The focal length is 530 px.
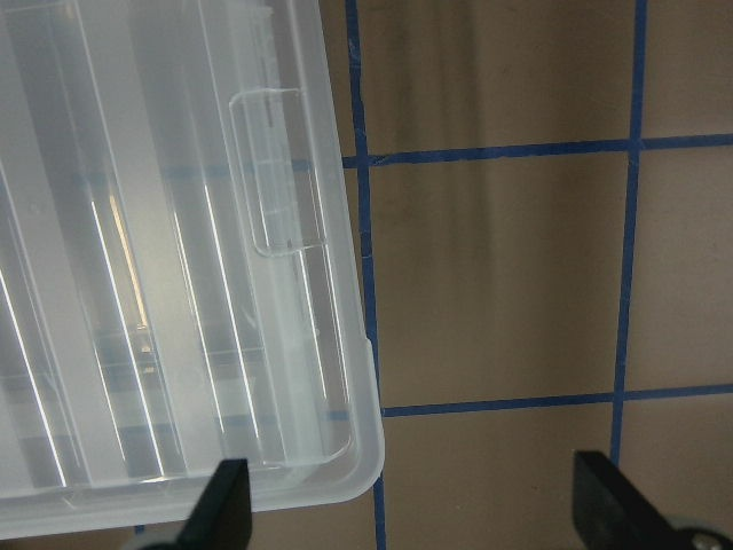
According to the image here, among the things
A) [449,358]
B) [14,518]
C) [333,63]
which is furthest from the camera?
[449,358]

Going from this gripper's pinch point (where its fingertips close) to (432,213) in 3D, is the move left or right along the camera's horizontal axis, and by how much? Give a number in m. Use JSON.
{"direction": "right", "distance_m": 0.041}

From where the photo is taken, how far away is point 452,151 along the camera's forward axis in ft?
1.503

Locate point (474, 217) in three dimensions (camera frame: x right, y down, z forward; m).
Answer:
(0.090, -0.049, 0.472)

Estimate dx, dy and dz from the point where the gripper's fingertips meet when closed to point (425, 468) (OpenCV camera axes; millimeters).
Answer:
(41, 137, 372)

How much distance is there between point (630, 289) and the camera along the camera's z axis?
1.617 ft

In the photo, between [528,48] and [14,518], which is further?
[528,48]

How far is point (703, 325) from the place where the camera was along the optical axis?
50.4 cm

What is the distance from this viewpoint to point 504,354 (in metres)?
0.505

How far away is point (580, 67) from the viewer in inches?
17.52

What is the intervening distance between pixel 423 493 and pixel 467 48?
1.389ft

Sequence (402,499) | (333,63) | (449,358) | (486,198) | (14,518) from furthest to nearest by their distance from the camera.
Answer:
1. (402,499)
2. (449,358)
3. (486,198)
4. (333,63)
5. (14,518)

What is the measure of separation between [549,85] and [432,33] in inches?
4.25

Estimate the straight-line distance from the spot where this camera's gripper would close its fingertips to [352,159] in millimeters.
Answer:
337

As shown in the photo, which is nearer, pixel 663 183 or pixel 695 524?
pixel 663 183

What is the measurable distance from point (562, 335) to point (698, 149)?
0.663ft

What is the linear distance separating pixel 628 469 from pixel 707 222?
0.257 meters

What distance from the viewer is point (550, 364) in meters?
0.509

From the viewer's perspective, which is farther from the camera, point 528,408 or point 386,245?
point 528,408

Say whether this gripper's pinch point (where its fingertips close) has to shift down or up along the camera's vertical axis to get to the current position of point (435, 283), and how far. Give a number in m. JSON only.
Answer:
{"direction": "up", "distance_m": 0.049}

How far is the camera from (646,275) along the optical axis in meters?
0.490

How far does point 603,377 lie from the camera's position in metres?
0.514

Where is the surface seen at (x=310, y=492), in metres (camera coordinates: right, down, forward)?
(-0.040, 0.142, 0.340)

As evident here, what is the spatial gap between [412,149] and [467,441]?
0.289m

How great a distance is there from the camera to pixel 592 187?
18.48 inches

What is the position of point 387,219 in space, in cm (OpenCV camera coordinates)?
(1.3, -4.6, 47.0)

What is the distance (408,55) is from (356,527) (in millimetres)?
458
